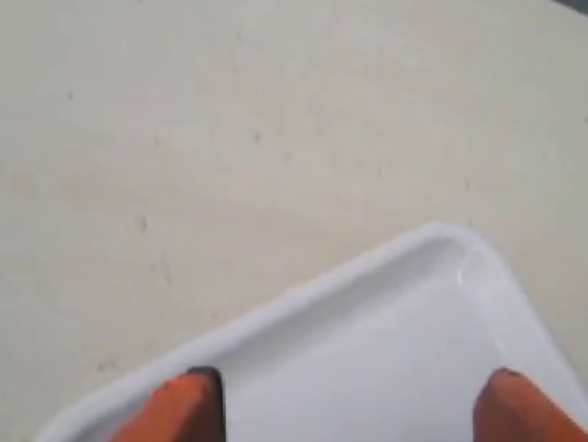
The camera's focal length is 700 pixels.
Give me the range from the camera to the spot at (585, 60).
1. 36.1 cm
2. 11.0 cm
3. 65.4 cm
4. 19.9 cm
1
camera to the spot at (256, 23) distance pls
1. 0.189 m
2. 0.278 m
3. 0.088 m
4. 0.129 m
2
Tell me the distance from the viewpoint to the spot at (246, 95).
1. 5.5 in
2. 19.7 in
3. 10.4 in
3
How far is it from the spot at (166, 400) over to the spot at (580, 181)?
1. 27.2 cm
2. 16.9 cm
1
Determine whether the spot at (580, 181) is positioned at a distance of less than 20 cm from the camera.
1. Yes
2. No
2
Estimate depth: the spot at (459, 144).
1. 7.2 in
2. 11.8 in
2
